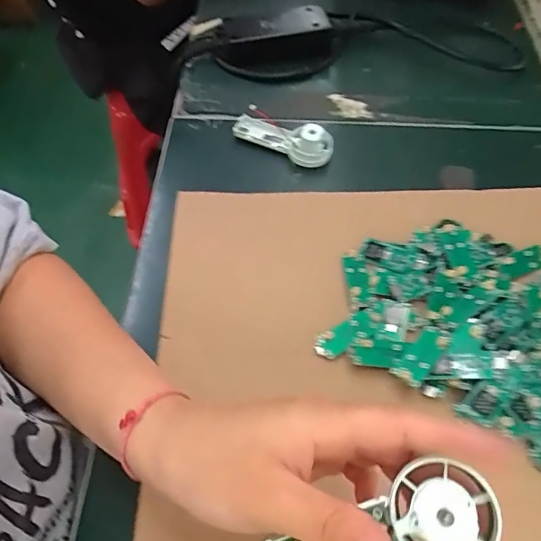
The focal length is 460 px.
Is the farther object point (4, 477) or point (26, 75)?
point (26, 75)

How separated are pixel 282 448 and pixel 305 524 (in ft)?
0.092

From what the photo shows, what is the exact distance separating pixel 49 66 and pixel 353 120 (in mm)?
1479

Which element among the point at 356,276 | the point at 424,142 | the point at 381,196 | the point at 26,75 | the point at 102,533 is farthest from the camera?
the point at 26,75

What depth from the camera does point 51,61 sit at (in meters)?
1.537

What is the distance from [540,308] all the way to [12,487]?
13.65 inches

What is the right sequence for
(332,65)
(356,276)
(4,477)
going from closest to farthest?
(4,477), (356,276), (332,65)

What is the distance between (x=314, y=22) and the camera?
0.494 meters

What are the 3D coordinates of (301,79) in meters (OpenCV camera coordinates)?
(0.032, -0.200, 0.481)

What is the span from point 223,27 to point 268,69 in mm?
62

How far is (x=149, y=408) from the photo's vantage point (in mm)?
216

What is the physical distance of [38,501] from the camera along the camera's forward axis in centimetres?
25.5

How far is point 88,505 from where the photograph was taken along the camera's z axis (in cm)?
30.0

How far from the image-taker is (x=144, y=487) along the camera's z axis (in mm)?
268

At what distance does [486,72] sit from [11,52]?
165.0 cm

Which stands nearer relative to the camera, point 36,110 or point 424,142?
point 424,142

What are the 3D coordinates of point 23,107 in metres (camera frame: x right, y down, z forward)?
(-0.873, -0.577, 1.626)

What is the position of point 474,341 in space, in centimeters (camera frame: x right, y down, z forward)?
(13.8, 4.8, 31.1)

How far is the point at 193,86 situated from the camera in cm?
47.0

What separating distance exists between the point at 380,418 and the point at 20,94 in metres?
1.829

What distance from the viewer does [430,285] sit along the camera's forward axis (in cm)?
34.1

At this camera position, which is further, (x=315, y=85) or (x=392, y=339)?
(x=315, y=85)

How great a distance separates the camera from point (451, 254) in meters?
0.351
